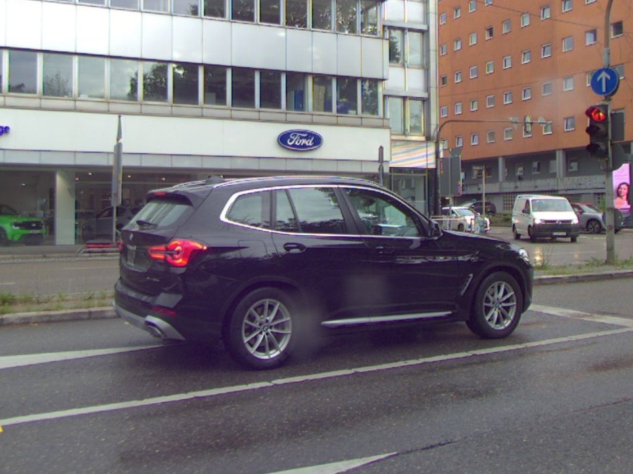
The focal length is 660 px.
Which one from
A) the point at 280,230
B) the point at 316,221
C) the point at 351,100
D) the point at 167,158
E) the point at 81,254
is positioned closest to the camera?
the point at 316,221

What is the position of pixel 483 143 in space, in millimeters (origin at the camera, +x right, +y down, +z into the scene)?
(19483, -10712, 79646)

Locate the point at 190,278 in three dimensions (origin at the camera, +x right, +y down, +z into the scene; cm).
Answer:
(-106, 33, 546)

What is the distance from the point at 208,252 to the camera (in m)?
5.37

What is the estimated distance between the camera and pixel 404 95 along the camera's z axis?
35042 mm

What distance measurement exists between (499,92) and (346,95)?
52268mm

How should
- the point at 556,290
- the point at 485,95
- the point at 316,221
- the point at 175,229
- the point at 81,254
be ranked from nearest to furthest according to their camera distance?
the point at 175,229
the point at 316,221
the point at 556,290
the point at 81,254
the point at 485,95

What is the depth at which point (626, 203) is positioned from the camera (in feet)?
152

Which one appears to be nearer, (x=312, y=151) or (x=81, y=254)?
(x=81, y=254)

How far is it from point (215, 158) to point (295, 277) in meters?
21.1

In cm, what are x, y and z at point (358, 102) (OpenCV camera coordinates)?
(185, -587, 2974)

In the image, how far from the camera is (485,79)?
259 ft

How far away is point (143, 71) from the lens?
2689cm

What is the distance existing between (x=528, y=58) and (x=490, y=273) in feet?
235

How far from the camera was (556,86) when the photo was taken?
69.9m

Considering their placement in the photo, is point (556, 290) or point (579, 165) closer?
point (556, 290)

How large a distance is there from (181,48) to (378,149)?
982 cm

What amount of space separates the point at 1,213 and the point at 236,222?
68.6ft

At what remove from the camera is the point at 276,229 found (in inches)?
229

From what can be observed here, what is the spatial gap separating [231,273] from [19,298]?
411cm

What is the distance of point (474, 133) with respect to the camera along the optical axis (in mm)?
80790

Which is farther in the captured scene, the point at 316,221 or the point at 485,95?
the point at 485,95

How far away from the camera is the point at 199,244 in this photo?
5.40 meters
